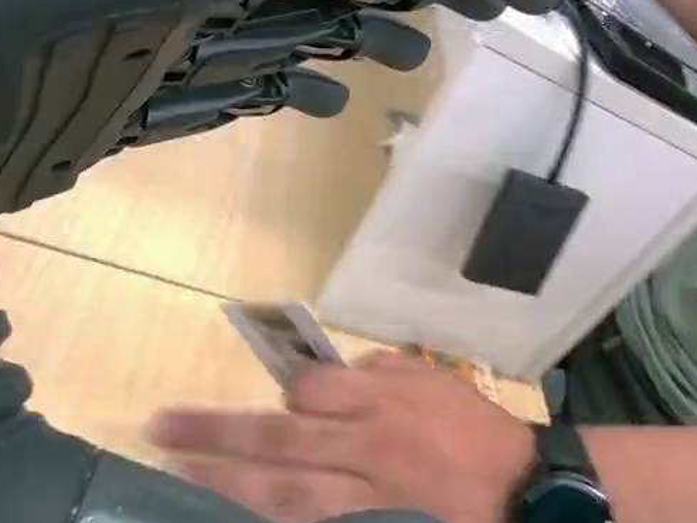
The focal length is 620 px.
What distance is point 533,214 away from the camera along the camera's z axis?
353mm

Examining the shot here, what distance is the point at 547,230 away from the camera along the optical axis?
359 millimetres

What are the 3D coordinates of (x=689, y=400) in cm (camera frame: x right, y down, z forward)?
(35.4, 14.4, 59.7)

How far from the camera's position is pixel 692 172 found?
371 millimetres

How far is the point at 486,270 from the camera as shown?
36.6 cm

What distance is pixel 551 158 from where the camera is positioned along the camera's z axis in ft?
1.24

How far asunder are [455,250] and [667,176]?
149mm

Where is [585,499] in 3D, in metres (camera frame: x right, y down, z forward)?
(0.090, 0.091, 0.222)

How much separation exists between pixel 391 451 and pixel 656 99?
26.4 centimetres

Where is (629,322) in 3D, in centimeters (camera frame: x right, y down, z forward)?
(32.2, 7.0, 67.0)

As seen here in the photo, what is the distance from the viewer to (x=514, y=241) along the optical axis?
360 millimetres

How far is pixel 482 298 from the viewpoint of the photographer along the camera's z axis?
0.47 m

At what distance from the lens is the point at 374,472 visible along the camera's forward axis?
222mm

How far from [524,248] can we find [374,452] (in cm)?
18.7

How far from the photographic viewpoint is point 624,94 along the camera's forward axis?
0.34 m
